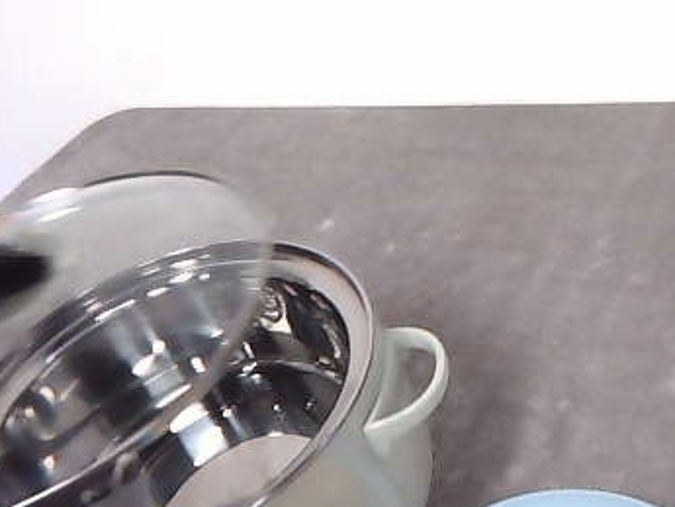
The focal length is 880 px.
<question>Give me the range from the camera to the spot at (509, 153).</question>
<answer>0.788 m</answer>
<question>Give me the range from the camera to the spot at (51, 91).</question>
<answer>1.138 m</answer>
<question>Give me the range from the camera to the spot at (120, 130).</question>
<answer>1.074 m</answer>
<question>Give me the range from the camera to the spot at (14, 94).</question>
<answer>1.169 m</answer>
